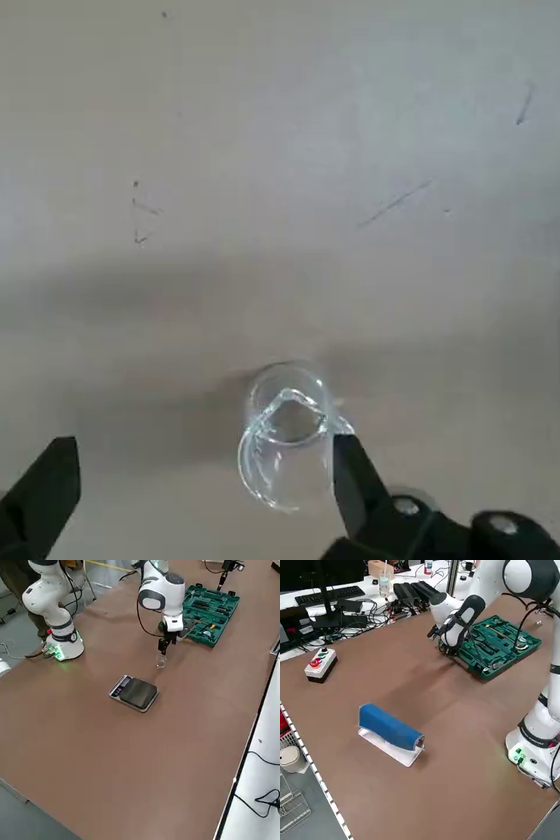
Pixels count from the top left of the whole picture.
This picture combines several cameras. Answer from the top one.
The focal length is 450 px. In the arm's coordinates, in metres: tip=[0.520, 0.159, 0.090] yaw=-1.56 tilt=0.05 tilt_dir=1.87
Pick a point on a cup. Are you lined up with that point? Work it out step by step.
Cup: pixel (285, 449)
Where the gripper would land: (227, 365)
Offset right in the image ≈ 0.031 m
Offset up in the image ≈ -0.047 m
Image right, in the arm's axes = (cos(yaw), sin(yaw)) = (cos(-1.56), sin(-1.56)) = (0.011, -1.000)
Image up, in the arm's axes = (-sin(yaw), cos(yaw)) = (1.000, 0.011)
Move = offset right · image right + offset up · image up = 0.031 · (0.011, -1.000) + (-0.047) · (1.000, 0.011) = (-0.047, -0.032) m
Goal = tip + move = (0.520, 0.159) + (-0.047, -0.032) = (0.473, 0.127) m
Length of the move = √((-0.047)² + (-0.032)²) = 0.057 m
Lined up (within 0.02 m)? 0.057 ≥ 0.02, so no
